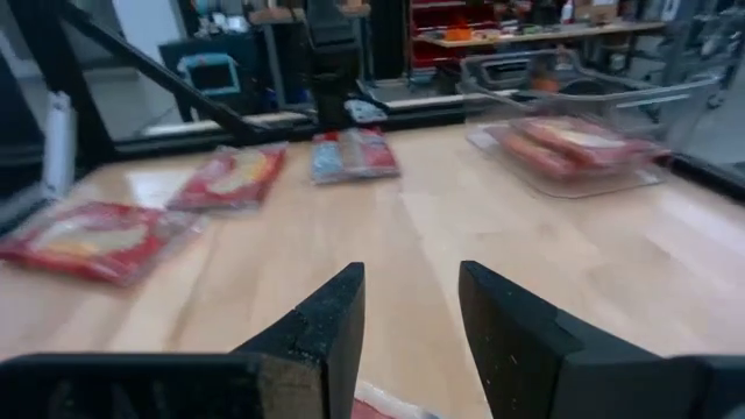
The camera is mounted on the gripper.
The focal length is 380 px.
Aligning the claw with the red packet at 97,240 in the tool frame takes 10.5 inches left and 3.5 inches down.
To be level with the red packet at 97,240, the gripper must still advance 8.5 inches.
